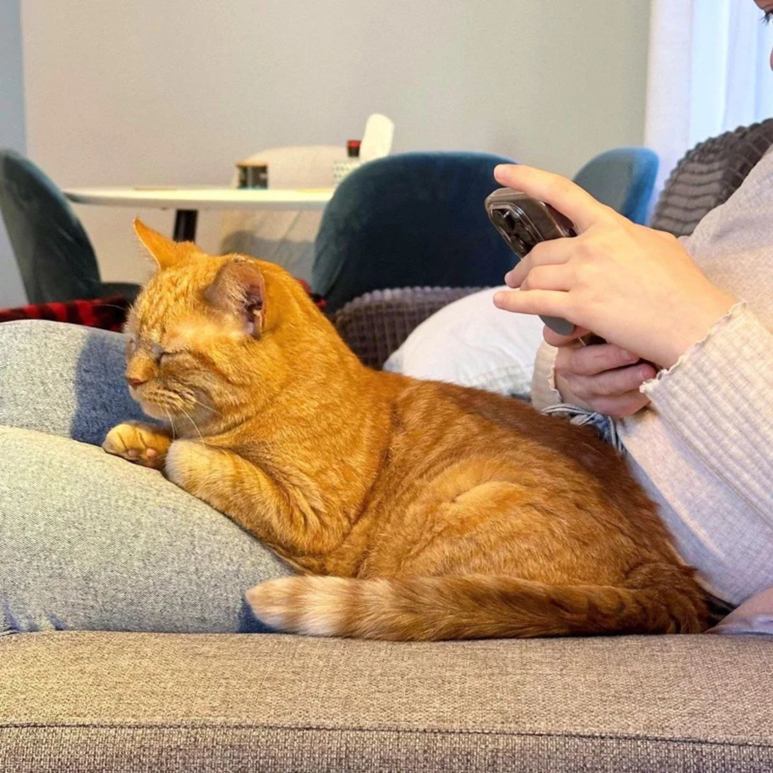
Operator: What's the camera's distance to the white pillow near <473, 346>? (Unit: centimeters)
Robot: 150.5 cm
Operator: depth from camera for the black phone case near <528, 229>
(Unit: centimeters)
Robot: 110.2 cm
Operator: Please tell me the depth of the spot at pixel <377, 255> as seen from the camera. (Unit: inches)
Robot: 74.1 in
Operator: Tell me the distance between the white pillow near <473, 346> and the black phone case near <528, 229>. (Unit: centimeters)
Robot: 41.0 cm
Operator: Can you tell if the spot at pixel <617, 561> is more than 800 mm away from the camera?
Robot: Yes
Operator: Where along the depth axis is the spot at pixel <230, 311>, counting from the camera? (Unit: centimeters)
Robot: 118.1 cm
